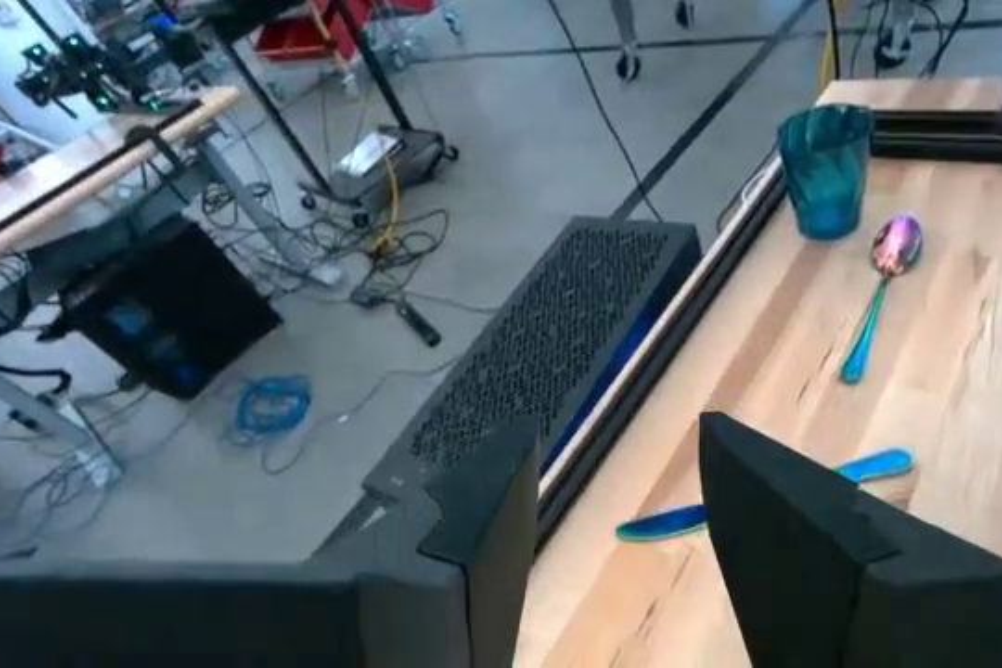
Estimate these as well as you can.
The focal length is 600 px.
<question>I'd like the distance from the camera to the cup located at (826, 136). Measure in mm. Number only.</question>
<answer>605</answer>
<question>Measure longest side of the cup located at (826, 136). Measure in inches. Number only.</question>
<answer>5.2</answer>
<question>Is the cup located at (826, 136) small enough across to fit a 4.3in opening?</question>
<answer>yes</answer>
